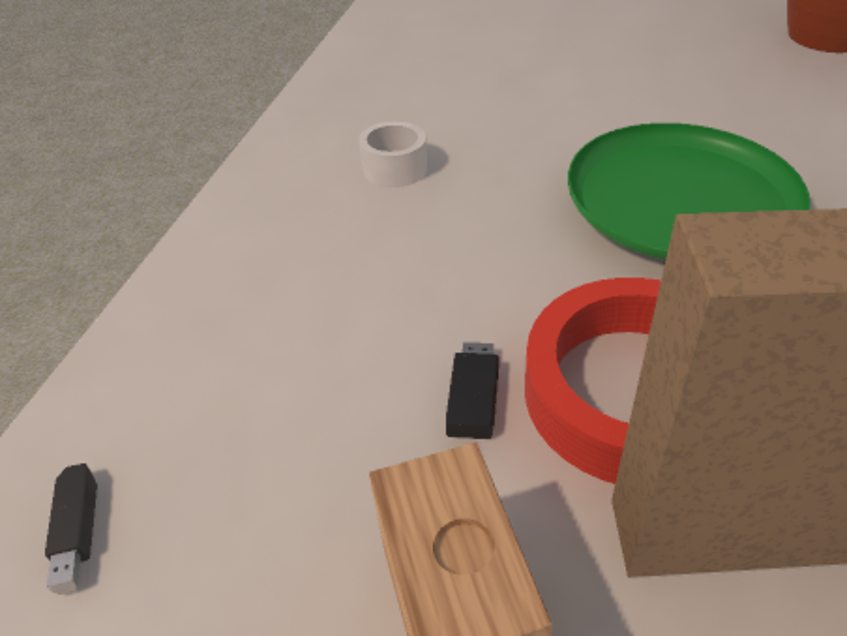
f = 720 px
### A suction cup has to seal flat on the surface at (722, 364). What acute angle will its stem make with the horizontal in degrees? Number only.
0

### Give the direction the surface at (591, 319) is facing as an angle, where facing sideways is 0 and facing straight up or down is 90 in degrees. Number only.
0

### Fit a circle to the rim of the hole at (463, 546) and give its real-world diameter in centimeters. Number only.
2

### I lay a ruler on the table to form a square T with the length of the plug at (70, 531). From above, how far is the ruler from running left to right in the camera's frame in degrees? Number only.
10

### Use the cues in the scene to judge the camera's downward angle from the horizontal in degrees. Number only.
43

